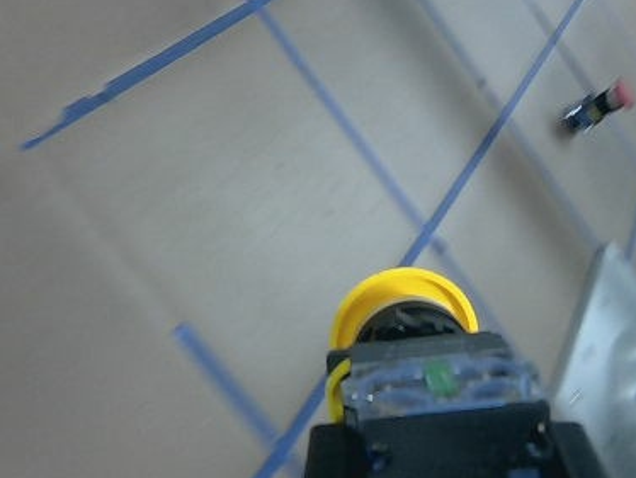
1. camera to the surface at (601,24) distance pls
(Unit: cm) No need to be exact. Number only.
116
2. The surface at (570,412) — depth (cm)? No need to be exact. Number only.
71
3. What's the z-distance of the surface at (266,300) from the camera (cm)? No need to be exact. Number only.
53
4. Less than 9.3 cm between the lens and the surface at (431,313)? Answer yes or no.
No.
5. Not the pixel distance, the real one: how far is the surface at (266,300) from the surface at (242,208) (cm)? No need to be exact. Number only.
7
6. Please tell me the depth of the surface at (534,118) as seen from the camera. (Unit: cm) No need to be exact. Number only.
90
